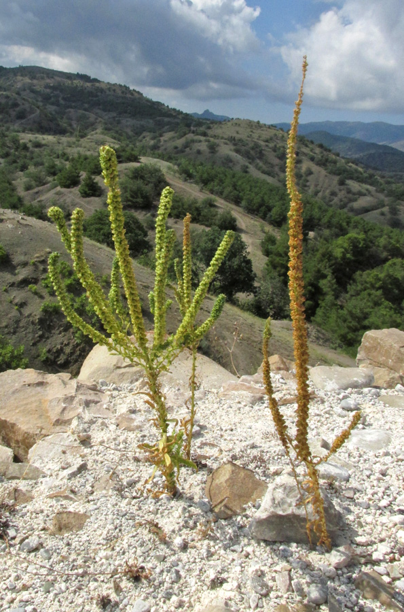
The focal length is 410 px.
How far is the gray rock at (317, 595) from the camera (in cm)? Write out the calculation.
Edge pixels: (317, 584), (317, 605)
True size ≈ 14.7 cm
Apparent size = 605 − 584 = 21 px
Depth = focal length × true size ÷ apparent size = 410 × 14.7 ÷ 21 = 287.0 cm
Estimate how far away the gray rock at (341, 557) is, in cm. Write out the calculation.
Edge pixels: (327, 558), (352, 558)
True size ≈ 18.9 cm
Apparent size = 352 − 327 = 25 px
Depth = focal length × true size ÷ apparent size = 410 × 18.9 ÷ 25 = 310.0 cm
